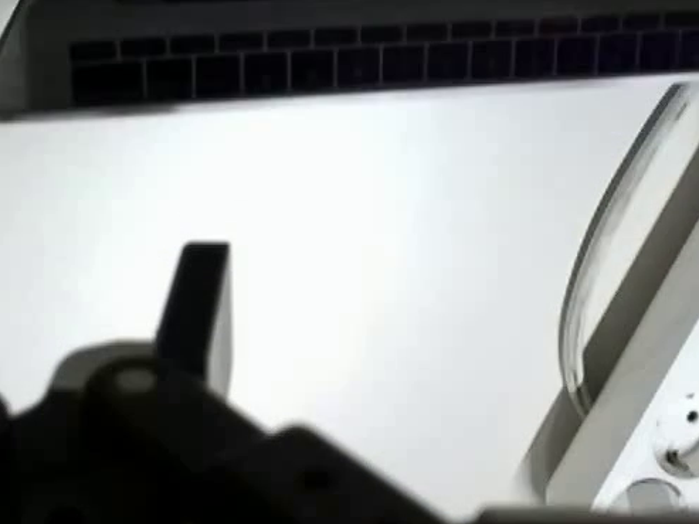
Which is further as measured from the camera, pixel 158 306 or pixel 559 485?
pixel 559 485

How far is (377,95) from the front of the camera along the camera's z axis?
0.203 metres

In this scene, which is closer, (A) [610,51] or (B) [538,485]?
(A) [610,51]

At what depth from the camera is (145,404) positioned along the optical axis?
0.370ft

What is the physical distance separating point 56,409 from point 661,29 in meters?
0.213

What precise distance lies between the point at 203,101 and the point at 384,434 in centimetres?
29.8

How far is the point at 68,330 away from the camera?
42.3 centimetres

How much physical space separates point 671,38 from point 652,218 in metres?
0.222

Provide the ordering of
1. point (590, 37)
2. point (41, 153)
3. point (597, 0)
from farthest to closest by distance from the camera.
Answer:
point (41, 153) > point (597, 0) > point (590, 37)

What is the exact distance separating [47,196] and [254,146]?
8.4 centimetres

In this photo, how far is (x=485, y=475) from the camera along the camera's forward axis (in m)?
0.490

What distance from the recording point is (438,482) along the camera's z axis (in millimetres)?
485

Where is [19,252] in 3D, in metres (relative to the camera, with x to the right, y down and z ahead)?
(-0.131, -0.004, 0.409)

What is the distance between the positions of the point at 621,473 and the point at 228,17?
26.2 cm

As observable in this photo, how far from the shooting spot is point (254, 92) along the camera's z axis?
20.1 cm

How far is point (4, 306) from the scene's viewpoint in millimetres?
414

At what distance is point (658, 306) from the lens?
0.471 metres

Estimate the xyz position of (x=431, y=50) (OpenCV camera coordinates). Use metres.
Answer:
(0.020, -0.052, 0.251)

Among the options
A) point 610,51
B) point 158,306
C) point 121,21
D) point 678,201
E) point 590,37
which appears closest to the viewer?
point 610,51

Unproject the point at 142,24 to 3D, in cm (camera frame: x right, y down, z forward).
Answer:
(-6.0, -6.9, 29.6)

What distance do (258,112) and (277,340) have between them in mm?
99

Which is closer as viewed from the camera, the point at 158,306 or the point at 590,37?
the point at 590,37

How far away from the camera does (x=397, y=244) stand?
17.59 inches
